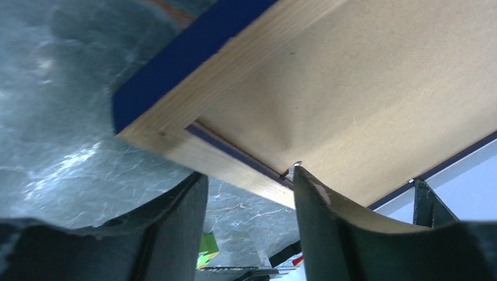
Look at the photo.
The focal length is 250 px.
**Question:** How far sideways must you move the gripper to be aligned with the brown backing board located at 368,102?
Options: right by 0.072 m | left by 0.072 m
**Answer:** right by 0.072 m

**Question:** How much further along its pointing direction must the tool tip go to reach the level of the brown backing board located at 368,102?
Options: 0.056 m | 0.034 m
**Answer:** 0.034 m

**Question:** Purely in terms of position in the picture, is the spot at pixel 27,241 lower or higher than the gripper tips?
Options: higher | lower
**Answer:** lower

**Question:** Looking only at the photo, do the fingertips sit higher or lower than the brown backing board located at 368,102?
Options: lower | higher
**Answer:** lower

